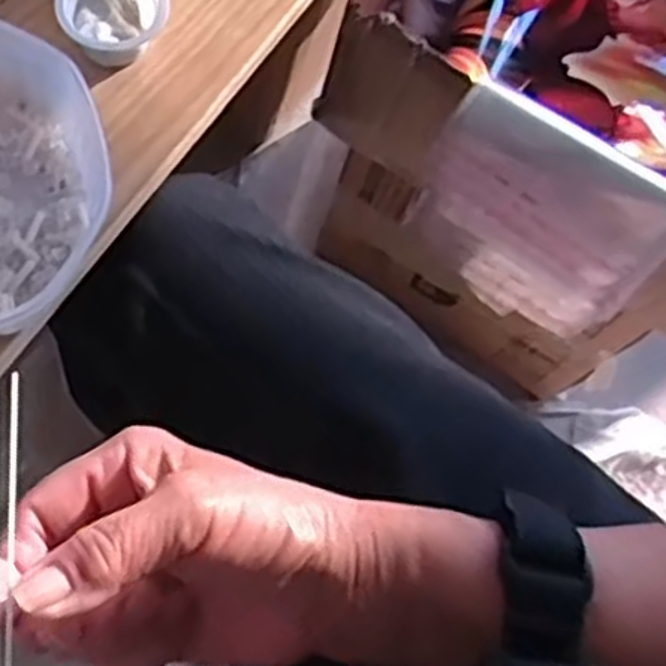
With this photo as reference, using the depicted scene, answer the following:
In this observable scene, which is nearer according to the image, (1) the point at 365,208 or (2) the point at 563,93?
(2) the point at 563,93

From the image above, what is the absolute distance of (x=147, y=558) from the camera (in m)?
0.29

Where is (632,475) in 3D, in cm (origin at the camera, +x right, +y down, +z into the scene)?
(28.2, 13.1, 99.3)

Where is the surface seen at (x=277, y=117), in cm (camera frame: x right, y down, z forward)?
(-6.2, -24.0, 104.2)

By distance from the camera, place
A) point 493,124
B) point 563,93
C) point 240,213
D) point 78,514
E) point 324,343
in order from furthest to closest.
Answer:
point 563,93 → point 493,124 → point 240,213 → point 324,343 → point 78,514

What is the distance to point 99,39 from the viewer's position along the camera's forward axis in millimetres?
446

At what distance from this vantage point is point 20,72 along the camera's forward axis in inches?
16.92

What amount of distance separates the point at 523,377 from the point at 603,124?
1.020 ft

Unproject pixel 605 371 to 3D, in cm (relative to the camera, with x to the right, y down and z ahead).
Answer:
(24.2, 3.1, 91.8)

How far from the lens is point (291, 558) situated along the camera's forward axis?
12.03 inches

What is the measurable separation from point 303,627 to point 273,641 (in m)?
0.01

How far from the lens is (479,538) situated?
0.33 metres

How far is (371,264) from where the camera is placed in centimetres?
95.8

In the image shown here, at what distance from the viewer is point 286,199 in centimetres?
103.4

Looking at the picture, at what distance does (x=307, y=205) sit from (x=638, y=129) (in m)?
0.38

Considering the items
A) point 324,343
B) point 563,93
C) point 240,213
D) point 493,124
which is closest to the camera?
point 324,343

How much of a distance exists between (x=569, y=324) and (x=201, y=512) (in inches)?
17.18

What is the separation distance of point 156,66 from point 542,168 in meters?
0.27

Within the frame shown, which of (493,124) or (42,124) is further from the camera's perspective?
(493,124)

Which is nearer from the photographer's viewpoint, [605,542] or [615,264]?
[605,542]

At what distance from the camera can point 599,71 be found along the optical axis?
30.30 inches

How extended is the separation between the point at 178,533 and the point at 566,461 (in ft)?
0.69

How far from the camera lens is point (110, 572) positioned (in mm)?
283
